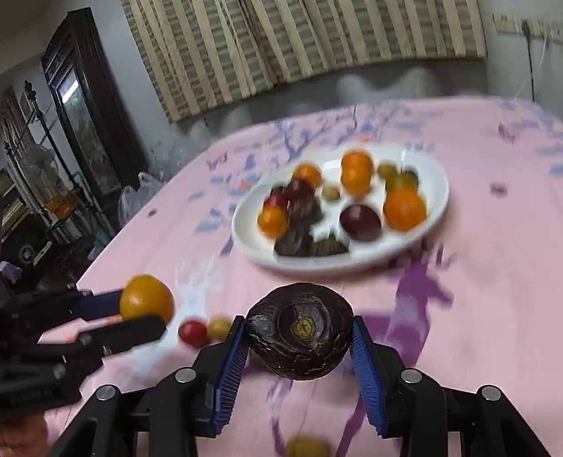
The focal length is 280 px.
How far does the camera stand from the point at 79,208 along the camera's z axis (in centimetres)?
210.3

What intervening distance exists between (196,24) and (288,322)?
1.36 m

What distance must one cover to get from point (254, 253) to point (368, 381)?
20.0 centimetres

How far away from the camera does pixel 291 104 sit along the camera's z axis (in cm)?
111.3

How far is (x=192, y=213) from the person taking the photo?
47.6 cm

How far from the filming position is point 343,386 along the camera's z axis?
0.547 feet

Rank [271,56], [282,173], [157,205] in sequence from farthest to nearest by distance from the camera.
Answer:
[271,56]
[157,205]
[282,173]

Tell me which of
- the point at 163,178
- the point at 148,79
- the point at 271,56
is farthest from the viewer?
the point at 163,178

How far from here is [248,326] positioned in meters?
0.11

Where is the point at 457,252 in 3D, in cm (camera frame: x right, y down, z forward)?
(16.0, 1.9, 21.8)

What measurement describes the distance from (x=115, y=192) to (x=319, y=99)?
1.39 meters

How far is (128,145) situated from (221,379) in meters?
1.77

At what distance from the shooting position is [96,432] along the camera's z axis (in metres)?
0.04

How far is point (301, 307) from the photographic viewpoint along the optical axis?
0.370ft

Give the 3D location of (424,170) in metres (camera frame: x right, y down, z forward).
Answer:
(0.172, -0.074, 0.303)

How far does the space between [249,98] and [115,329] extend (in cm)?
121.7

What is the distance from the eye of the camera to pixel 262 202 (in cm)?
38.2

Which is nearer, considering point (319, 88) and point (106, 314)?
point (106, 314)

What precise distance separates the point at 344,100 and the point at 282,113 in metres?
0.28

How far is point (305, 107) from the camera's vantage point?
1.10 metres

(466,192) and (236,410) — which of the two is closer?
(236,410)

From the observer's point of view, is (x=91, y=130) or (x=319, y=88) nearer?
(x=319, y=88)

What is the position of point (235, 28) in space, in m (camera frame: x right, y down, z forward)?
(-0.175, -0.717, 0.799)
